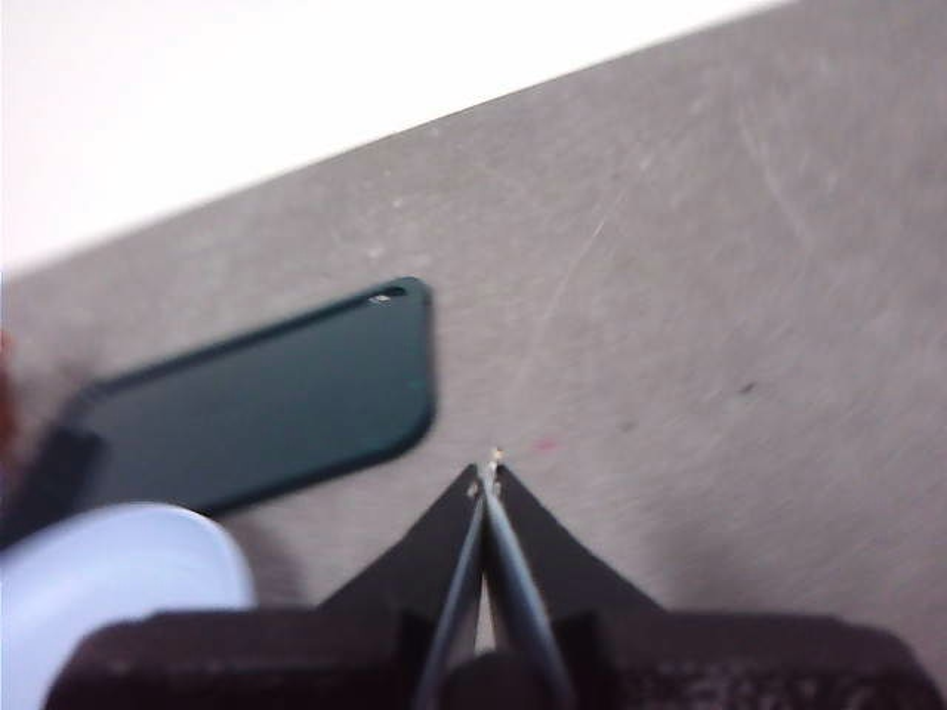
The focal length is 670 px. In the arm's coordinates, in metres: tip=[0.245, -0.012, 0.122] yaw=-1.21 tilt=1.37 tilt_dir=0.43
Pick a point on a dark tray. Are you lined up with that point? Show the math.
Dark tray: at (267, 406)
Going straight down, the gripper lands: below the picture
Gap right in the picture ≈ -0.166 m
Gap up in the picture ≈ 0.210 m
Picture right, in the arm's axes = (cos(yaw), sin(yaw)) = (cos(-1.21), sin(-1.21)) = (0.353, -0.936)
Picture up, in the arm's axes = (-sin(yaw), cos(yaw)) = (0.936, 0.353)
Move = gap right × picture right + gap up × picture up = -0.166 × (0.353, -0.936) + 0.210 × (0.936, 0.353) = (0.138, 0.230) m
Target = tip + move = (0.245, -0.012) + (0.138, 0.230) = (0.383, 0.218) m
Length of the move = √(0.138² + 0.230²) = 0.268 m
Lined up (within 0.02 m)? 0.268 ≥ 0.02, so no
